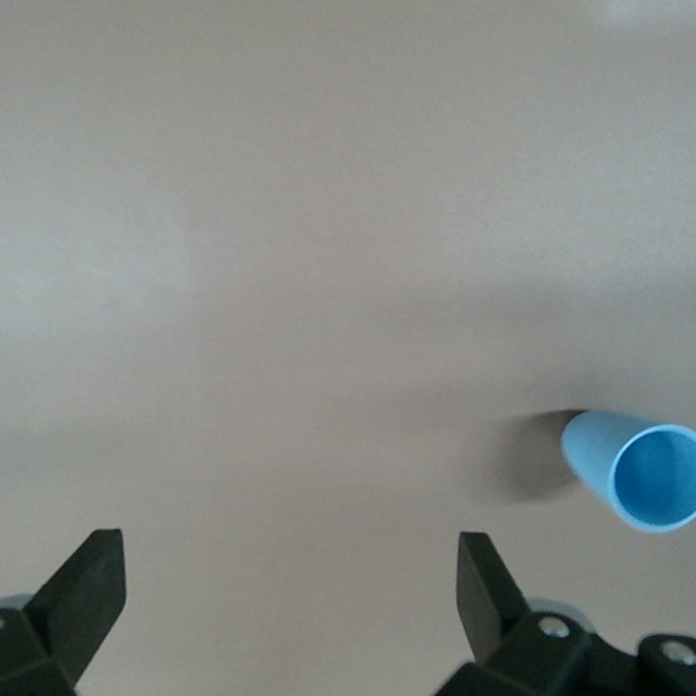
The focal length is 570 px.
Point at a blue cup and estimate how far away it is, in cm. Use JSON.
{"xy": [648, 468], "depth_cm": 47.0}
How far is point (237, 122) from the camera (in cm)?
45.6
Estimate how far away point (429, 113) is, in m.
0.462
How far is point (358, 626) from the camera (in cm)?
51.4
